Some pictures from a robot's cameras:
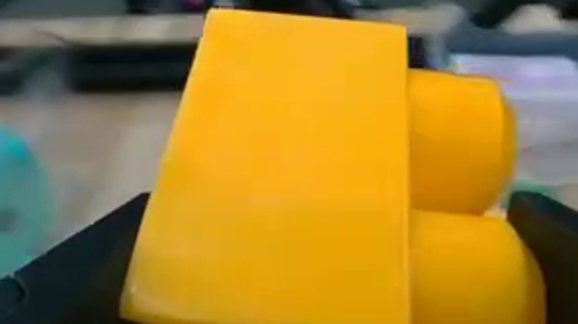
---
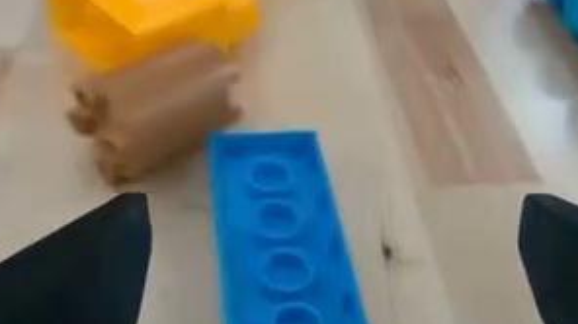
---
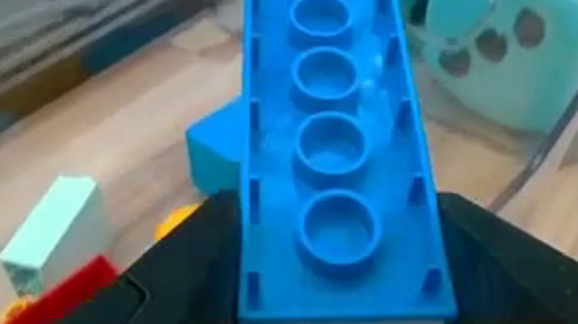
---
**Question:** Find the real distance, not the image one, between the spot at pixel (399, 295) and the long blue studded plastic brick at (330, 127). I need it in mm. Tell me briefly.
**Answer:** Approximately 31 millimeters.

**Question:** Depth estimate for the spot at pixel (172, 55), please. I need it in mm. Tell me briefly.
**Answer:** 351 millimeters from the camera.

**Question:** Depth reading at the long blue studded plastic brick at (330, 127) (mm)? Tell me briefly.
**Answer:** Approximately 110 millimeters.

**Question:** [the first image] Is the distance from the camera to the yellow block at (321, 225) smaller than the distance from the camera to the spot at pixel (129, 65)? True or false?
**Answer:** true

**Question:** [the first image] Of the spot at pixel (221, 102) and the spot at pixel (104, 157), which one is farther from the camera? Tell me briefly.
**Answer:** The spot at pixel (104, 157) is deeper.

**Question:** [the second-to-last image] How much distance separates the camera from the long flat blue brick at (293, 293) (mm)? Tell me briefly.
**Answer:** 152 millimeters from the camera.

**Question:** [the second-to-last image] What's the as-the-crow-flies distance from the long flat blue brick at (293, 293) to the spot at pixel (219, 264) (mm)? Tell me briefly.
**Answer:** Around 20 millimeters.

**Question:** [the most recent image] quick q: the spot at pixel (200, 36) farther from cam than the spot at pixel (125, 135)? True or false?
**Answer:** true

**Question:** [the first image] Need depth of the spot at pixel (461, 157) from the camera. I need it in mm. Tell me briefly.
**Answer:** Approximately 106 millimeters.

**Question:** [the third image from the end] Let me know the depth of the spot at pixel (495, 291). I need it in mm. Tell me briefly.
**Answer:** Depth: 89 millimeters.

